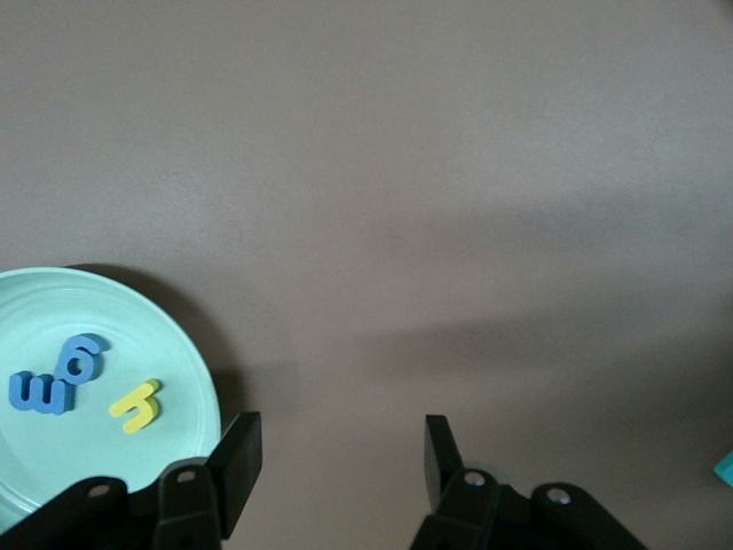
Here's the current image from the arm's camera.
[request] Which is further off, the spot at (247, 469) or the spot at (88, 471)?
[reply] the spot at (88, 471)
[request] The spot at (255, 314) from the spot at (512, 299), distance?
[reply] 17.2 centimetres
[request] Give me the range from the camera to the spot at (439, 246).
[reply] 29.3 centimetres
